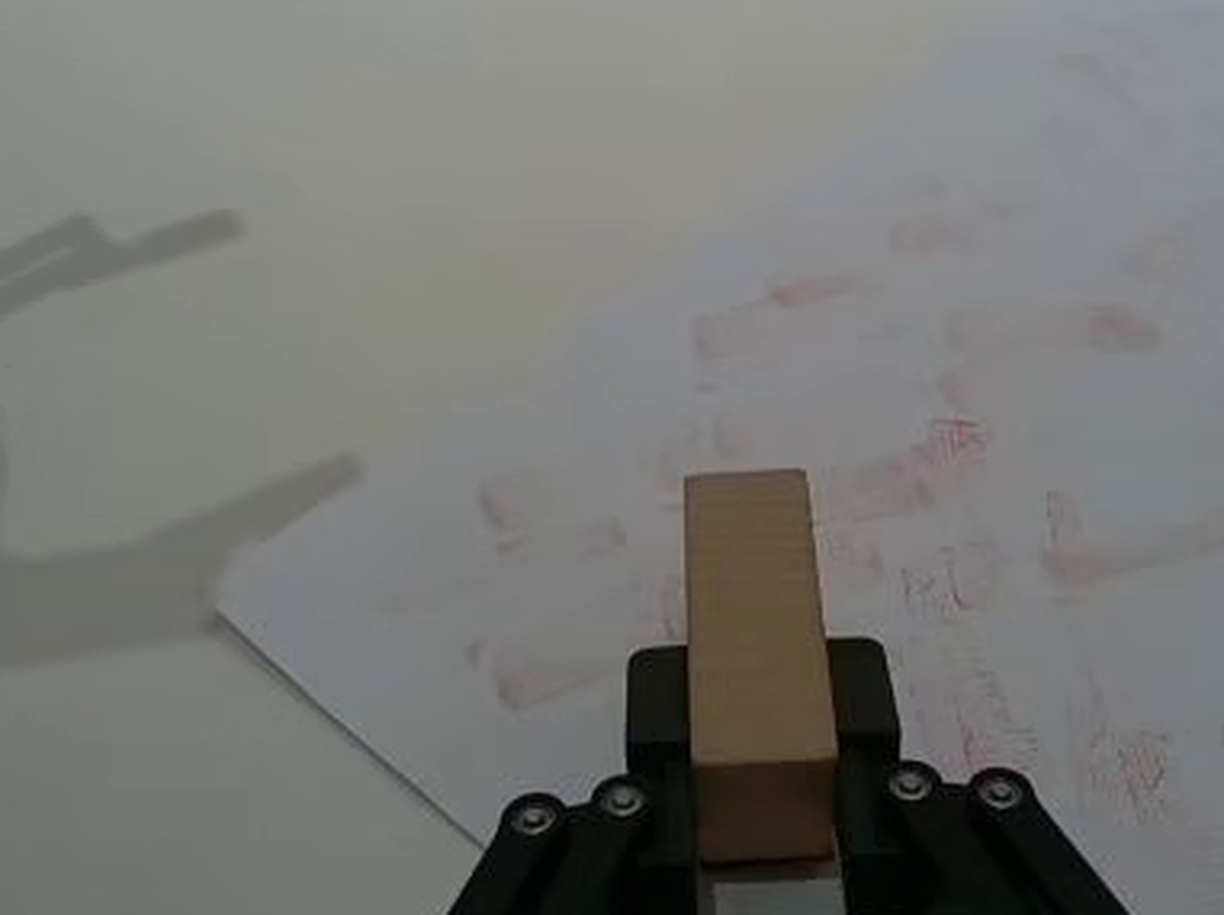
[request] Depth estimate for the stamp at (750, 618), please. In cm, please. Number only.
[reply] 16.1
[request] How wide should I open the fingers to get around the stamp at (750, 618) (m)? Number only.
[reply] 0.017
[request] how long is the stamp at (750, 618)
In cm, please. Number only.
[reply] 5.1
